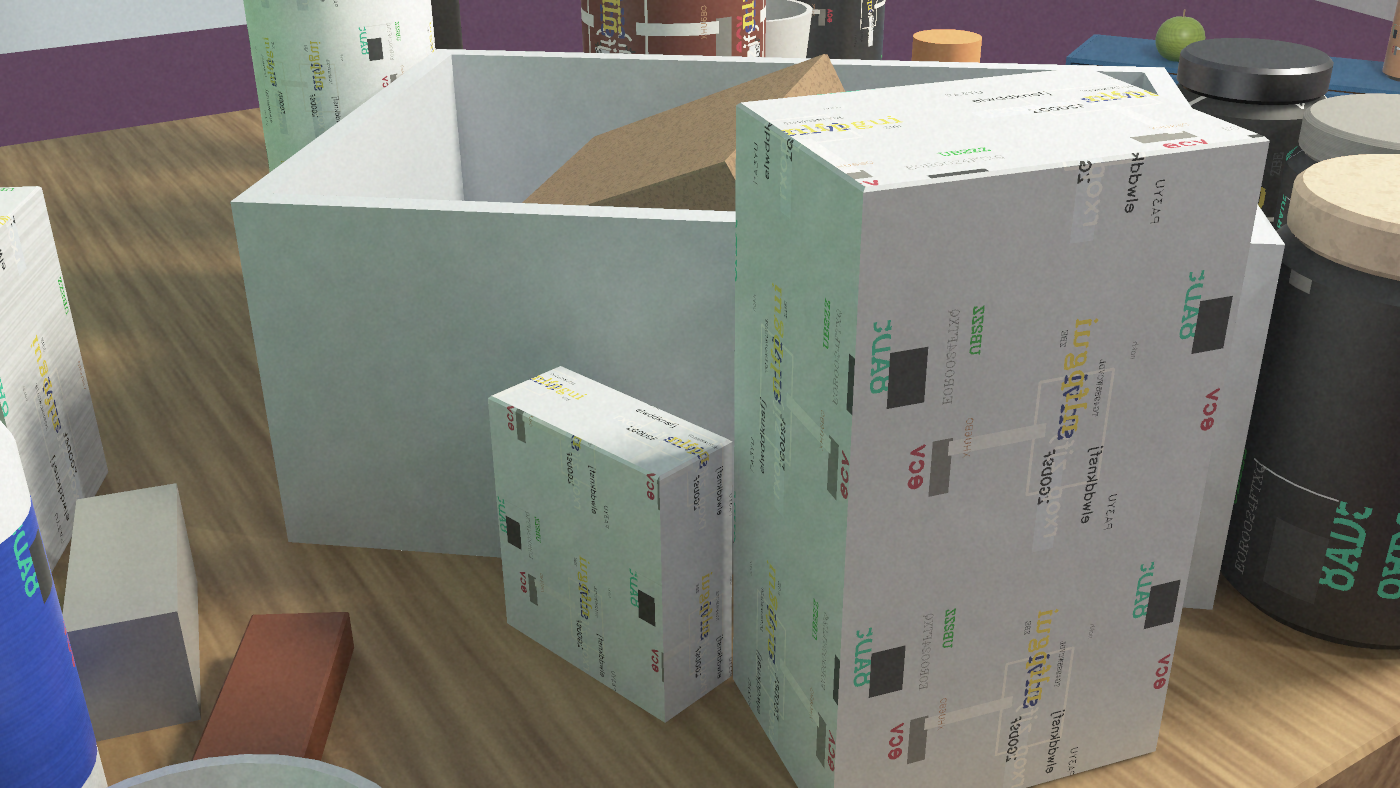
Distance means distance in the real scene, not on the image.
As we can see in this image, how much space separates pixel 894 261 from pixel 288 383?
0.770 feet

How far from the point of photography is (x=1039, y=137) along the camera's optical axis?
0.290 meters

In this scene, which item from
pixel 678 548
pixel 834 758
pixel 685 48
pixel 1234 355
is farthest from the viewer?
pixel 685 48

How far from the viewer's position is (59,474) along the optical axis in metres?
0.454

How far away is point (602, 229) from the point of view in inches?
15.48

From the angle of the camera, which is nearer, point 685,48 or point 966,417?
point 966,417

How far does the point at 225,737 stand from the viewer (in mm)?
352

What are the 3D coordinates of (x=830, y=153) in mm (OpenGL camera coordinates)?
(27, 49, -280)

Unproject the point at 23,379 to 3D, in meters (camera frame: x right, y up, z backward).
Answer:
(-0.212, 0.005, -0.429)

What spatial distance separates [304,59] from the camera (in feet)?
1.796

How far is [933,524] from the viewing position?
30.3cm

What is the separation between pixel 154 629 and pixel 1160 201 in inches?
10.78

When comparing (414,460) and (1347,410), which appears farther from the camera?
(414,460)

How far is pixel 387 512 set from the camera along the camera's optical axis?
1.473 feet

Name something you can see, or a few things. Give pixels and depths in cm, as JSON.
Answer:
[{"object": "block", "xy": [134, 611], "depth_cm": 36.3}]

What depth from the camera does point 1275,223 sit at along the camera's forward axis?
0.548 meters

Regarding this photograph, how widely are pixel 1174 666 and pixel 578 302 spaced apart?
0.204 m

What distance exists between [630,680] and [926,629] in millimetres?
100
